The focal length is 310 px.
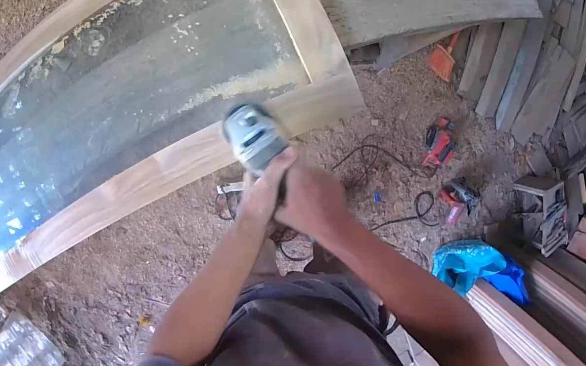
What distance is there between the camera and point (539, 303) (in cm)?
110.2

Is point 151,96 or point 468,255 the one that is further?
point 468,255

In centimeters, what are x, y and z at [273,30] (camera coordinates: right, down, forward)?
(-3.5, -28.2, 51.0)

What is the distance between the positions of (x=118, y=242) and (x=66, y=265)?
1.065 ft

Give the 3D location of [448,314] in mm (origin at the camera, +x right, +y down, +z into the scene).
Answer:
(185, 148, 299)

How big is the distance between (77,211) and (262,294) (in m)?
0.415

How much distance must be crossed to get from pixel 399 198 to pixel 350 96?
3.393 ft

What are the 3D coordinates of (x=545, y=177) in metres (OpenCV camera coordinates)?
(1.692, -0.104, 1.527)

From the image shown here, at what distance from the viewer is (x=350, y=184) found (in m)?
1.398

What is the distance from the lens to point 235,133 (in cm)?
43.2

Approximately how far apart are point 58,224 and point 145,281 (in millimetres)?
904

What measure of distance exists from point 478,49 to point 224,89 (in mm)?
1400

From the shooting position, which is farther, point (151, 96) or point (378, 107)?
point (378, 107)

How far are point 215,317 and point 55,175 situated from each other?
1.589ft

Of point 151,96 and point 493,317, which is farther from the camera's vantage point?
point 493,317

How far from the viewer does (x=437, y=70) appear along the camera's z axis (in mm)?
1283

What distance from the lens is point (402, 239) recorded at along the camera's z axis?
146.3 centimetres

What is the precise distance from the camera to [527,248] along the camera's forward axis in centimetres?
148.3

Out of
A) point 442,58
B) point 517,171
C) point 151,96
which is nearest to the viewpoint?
point 151,96

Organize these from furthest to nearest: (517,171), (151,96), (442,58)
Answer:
1. (517,171)
2. (442,58)
3. (151,96)

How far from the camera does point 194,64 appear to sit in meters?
0.507

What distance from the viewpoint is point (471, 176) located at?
1.490m

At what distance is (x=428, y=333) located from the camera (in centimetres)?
31.3
